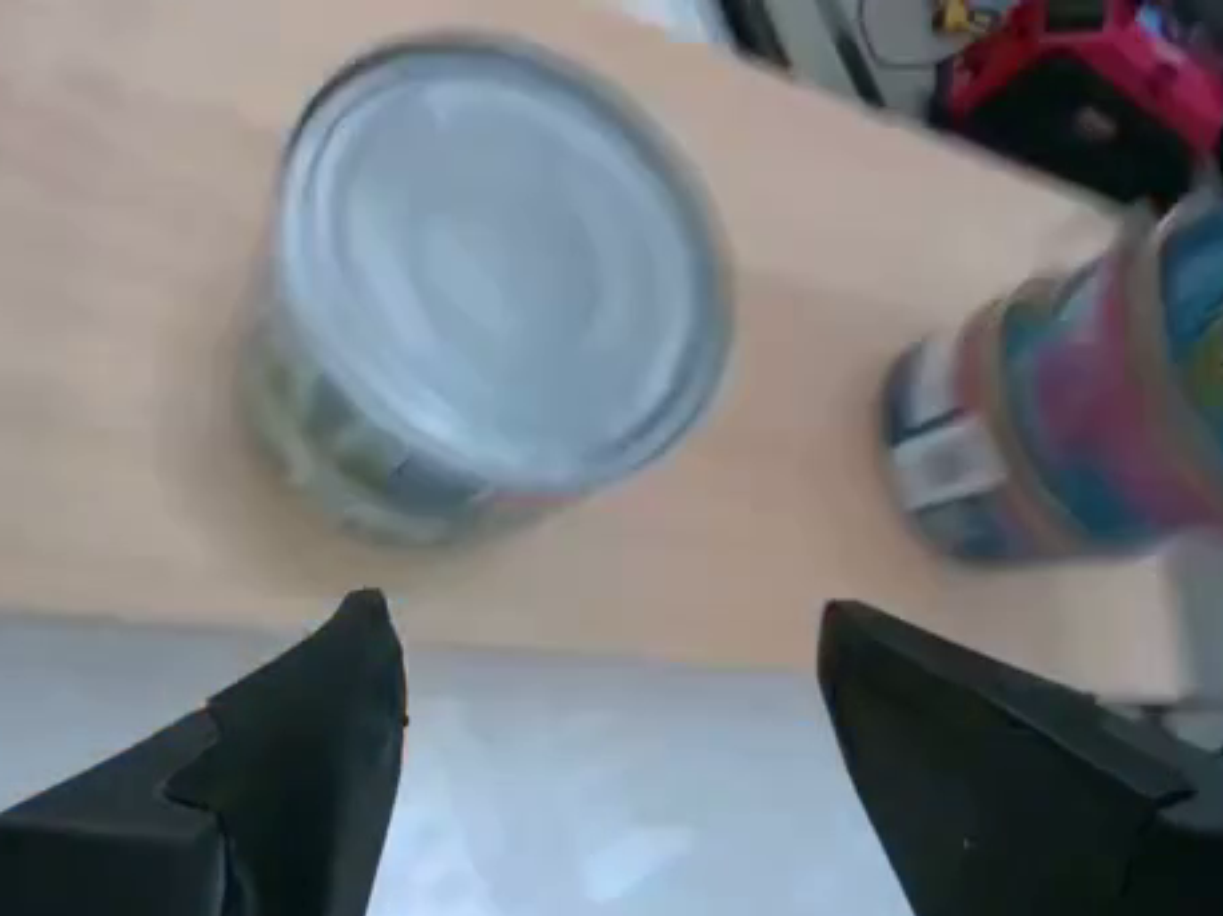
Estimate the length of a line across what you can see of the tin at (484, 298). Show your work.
True span ≈ 9.1 cm
Opposite edges: (268, 258), (727, 344)
Apparent span = √((727 − 268)² + (344 − 258)²) = 467 px
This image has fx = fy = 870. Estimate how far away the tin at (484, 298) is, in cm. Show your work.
Distance = focal length × true span / apparent span = 870 × 9.1 / 467 = 17.0 cm
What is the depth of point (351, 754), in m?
0.082
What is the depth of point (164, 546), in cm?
18.1
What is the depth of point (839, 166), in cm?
30.8
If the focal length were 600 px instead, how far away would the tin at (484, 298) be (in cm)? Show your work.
Distance = focal length × true span / apparent span = 600 × 9.1 / 467 = 11.7 cm
